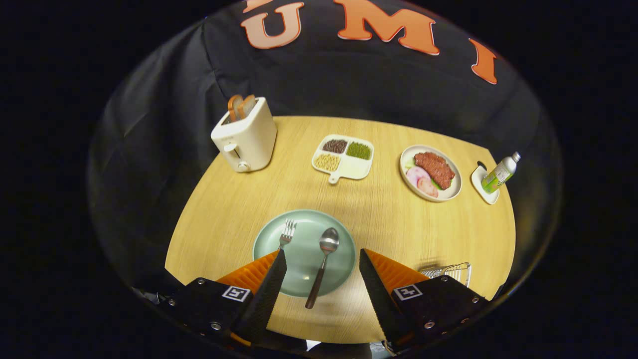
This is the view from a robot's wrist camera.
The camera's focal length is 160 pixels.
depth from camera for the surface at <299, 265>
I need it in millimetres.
It's roughly 289mm from the lens.
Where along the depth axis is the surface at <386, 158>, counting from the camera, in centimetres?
Looks like 45.9cm.
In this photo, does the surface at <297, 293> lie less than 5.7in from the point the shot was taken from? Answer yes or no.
No.
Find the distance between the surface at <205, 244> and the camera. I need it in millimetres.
Looks like 320mm.
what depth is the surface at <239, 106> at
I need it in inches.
About 12.7in.
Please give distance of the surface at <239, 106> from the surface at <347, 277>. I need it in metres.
That's roughly 0.491m.
